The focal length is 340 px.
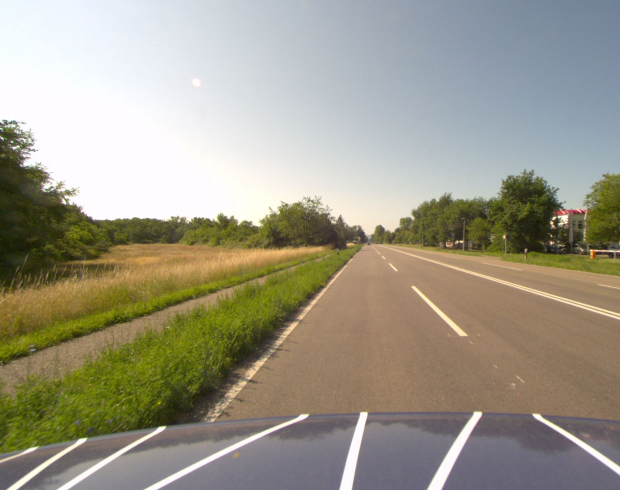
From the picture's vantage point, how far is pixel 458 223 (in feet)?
201

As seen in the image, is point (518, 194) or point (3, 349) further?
point (518, 194)

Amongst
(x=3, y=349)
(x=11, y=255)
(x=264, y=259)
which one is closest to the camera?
(x=3, y=349)

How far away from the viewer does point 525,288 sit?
32.6 ft

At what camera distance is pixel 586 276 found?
13713 millimetres

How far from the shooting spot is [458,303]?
8178 millimetres

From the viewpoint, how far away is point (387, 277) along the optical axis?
14.5 m

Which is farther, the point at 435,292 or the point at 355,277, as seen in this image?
the point at 355,277

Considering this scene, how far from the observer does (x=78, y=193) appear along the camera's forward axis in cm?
3728

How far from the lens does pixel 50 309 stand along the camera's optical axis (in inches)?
315

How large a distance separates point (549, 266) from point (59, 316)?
22772 millimetres

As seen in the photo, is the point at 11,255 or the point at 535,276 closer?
the point at 535,276

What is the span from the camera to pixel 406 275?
15227 mm

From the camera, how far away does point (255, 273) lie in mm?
17120

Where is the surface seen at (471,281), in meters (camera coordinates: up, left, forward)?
(-1.39, -6.25, 12.02)

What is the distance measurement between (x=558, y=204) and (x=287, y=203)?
4740 cm

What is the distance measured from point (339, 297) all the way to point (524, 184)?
1510 inches

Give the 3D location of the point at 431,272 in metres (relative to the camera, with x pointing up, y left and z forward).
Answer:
(-1.37, -6.16, 15.87)

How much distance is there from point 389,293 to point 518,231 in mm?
39195

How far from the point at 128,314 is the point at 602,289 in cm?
1386

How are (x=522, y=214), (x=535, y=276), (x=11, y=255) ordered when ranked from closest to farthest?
1. (x=535, y=276)
2. (x=11, y=255)
3. (x=522, y=214)

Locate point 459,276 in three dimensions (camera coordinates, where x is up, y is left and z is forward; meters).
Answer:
(-1.37, -6.62, 13.73)

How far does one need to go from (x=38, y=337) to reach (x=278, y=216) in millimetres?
67940
